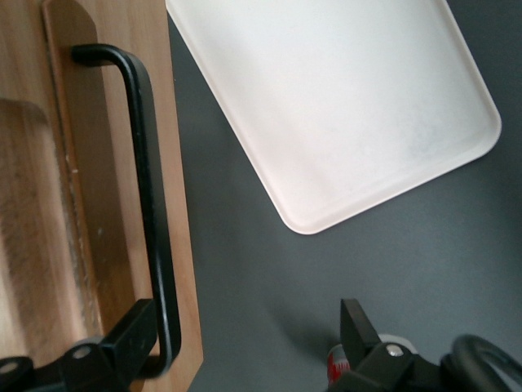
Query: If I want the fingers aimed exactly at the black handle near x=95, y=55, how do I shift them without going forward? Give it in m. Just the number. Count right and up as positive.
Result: [-0.067, 0.118]
